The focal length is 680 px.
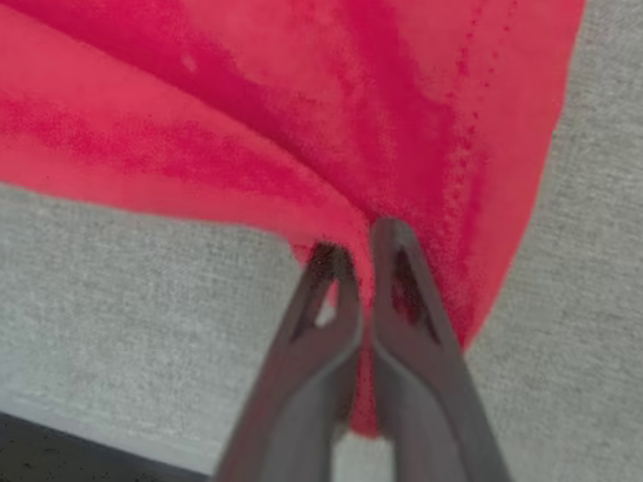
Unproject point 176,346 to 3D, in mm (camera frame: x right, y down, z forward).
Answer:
(-30, 21, 149)

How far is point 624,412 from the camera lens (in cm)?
14.0

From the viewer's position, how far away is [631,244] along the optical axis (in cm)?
13.2

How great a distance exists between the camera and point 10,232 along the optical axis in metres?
0.151

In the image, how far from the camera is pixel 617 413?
14.1 centimetres

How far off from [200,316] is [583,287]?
3.10 inches

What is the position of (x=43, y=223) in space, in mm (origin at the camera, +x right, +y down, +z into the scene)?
(-59, -4, 150)

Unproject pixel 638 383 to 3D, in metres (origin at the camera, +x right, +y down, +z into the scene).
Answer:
(0.064, 0.029, 0.139)

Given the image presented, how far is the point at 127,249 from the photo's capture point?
5.81 inches

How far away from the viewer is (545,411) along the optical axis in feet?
0.470

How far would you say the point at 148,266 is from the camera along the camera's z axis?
14.7 cm

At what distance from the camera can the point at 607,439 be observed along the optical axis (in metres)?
0.142

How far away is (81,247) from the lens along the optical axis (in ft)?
0.490
